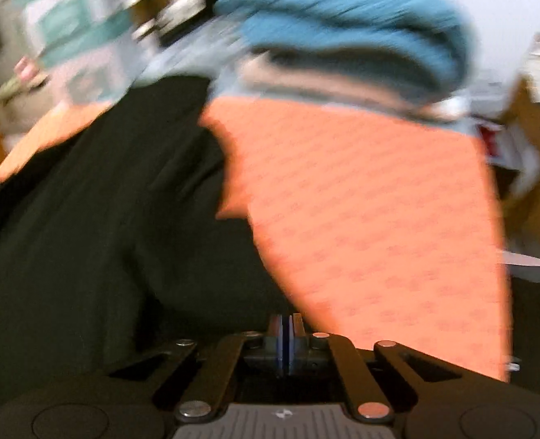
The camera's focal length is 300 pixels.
[request] Tell me how far into the scene the spot at pixel (x=263, y=231) sits, measured from the camera.
[reply] ~26.4 cm.
[request] Tell me how far into the scene the spot at pixel (x=501, y=251) sits, measured from the camera.
[reply] ~22.6 cm.
[request] Tell me how far into the scene the spot at pixel (x=184, y=58) sits, measured from the camera.
[reply] ~56.0 cm.
[request] Tell me how far into the scene the spot at pixel (x=372, y=288) sits, measured from the camera.
[reply] ~22.0 cm.
